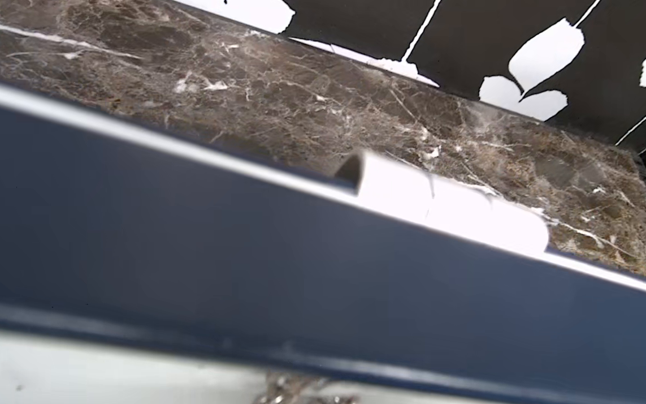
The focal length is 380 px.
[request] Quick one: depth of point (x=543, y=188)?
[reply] 0.426 m
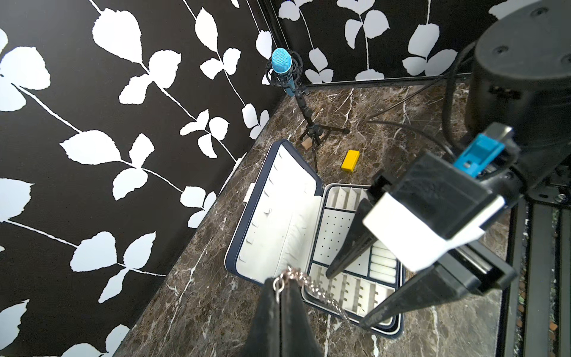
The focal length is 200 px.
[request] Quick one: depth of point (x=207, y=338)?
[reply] 0.469 m
